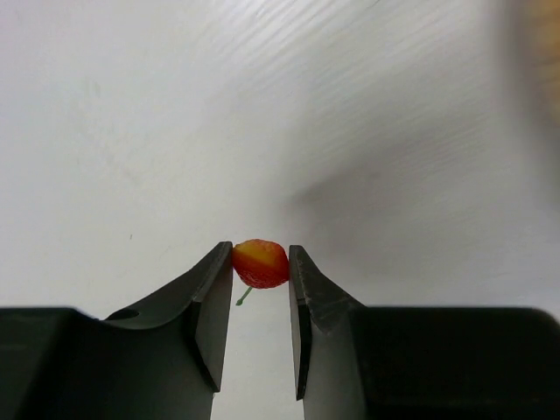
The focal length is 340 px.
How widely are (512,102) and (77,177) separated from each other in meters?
0.275

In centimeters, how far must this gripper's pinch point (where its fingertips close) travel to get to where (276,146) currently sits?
7.9

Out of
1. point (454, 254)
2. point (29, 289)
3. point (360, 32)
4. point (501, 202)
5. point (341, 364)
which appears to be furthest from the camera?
point (29, 289)

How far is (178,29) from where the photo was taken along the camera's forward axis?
186 mm

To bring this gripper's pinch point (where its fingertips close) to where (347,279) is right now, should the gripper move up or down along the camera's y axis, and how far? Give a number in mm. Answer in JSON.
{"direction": "down", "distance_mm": 29}

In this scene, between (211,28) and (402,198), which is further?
(402,198)

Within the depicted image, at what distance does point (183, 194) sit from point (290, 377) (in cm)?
18.6

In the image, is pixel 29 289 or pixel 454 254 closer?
pixel 454 254

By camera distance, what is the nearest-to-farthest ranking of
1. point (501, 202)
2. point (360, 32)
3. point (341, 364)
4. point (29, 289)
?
1. point (341, 364)
2. point (360, 32)
3. point (501, 202)
4. point (29, 289)

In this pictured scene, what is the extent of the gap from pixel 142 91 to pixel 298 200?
0.117 meters

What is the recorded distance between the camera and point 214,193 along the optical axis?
23.0cm

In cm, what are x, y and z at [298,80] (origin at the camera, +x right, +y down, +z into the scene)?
(1.4, -7.2, 18.4)

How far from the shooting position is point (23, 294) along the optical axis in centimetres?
33.3

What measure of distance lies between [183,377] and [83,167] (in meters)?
0.219

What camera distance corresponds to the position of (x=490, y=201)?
0.626ft

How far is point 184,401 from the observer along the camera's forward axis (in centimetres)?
7.6

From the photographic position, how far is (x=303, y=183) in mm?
212

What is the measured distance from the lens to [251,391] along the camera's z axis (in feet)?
1.058

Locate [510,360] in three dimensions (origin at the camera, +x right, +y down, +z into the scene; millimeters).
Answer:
(21, 13, 31)

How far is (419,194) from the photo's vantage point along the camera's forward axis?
0.652 ft

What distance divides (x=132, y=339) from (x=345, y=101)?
6.64 inches

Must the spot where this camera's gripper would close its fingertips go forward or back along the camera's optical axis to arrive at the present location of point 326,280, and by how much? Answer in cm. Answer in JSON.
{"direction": "back", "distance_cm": 4.9}

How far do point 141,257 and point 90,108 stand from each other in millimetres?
117

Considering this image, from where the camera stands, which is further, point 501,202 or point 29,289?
point 29,289

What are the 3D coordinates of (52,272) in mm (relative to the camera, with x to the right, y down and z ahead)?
(-199, 53, 307)

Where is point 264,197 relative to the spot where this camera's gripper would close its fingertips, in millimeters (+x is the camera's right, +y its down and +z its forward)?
(0, -27, 73)

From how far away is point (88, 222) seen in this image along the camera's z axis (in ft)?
0.880
